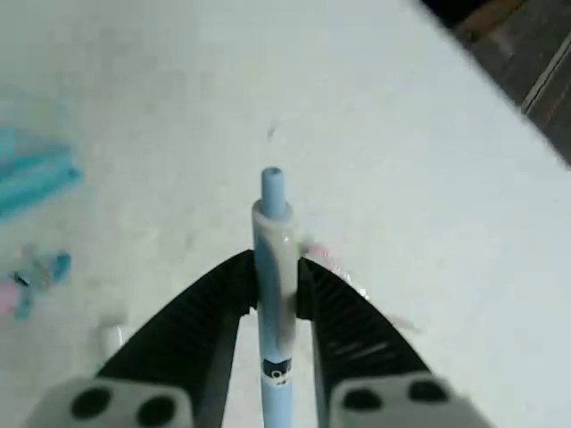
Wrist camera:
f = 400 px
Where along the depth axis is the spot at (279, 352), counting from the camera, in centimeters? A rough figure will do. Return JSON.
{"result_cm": 15}
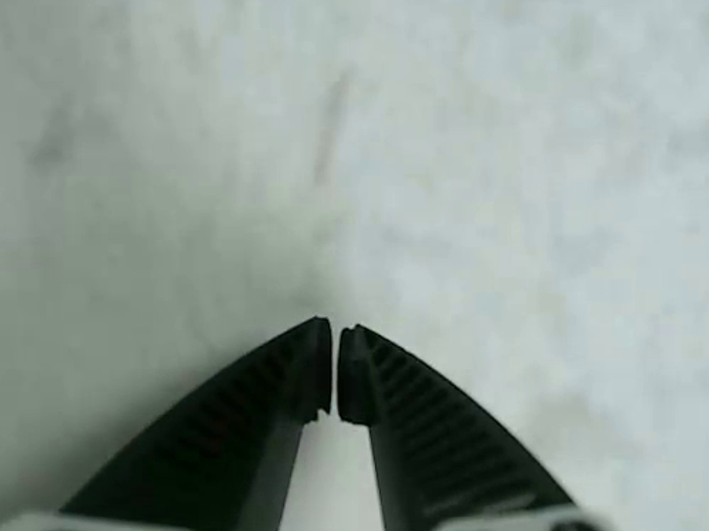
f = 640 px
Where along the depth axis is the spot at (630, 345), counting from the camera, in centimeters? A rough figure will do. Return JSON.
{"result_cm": 15}
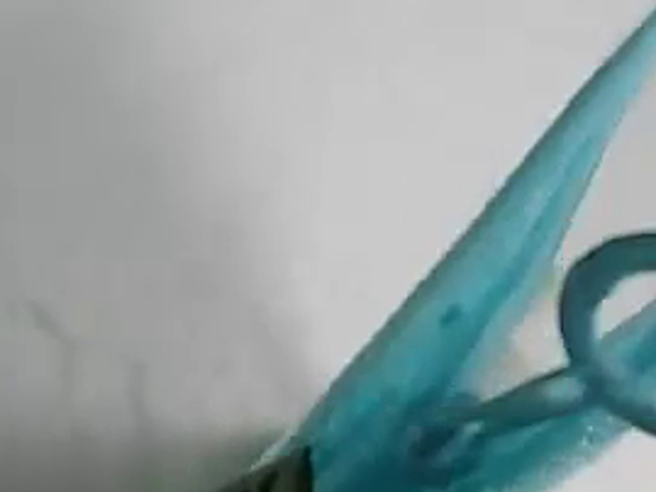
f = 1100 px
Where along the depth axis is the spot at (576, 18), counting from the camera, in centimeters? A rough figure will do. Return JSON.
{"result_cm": 44}
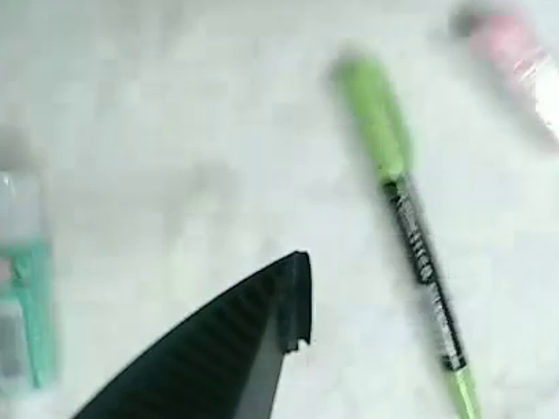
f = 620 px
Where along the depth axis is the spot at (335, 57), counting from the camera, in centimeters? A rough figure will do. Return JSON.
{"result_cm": 21}
